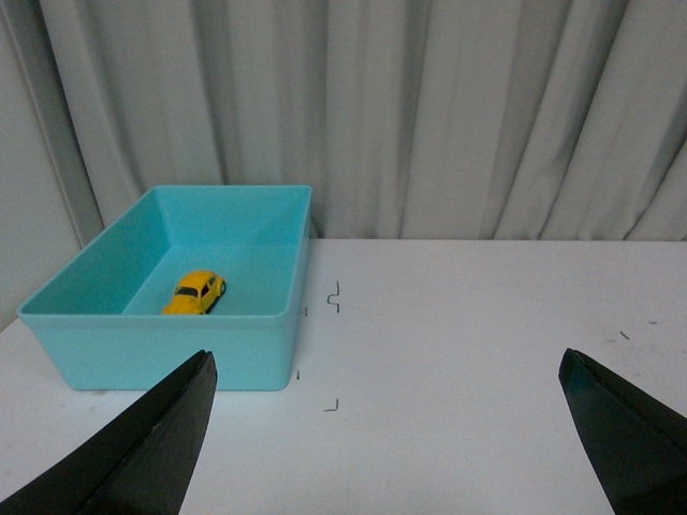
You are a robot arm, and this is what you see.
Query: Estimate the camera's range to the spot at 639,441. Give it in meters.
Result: Approximately 0.077 meters
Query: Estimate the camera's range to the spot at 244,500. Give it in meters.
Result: Approximately 0.332 meters
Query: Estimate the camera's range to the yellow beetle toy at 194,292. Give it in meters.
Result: Approximately 0.490 meters
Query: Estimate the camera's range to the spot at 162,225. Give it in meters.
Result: Approximately 0.627 meters
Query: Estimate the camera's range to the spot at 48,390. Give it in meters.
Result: Approximately 0.425 meters
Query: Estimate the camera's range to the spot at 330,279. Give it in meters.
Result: Approximately 0.609 meters
